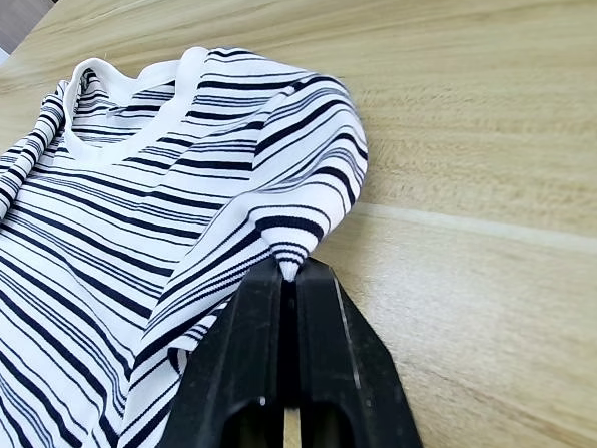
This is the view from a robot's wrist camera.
### Given the point at 313,100 and the point at 54,126, return the one closer to the camera.
A) the point at 54,126
B) the point at 313,100
B

### Please tell me whether the point at 104,366 or the point at 140,24 is farther from the camera.
A) the point at 140,24
B) the point at 104,366
A

### In this picture, how far from the camera is the point at 89,347?
A) 10.2 centimetres
B) 4.9 centimetres
C) 14.6 centimetres
D) 7.1 centimetres
C

### Is the point at 175,353 nearer the camera than the point at 26,95, or is it the reverse?
A) the point at 26,95
B) the point at 175,353
B

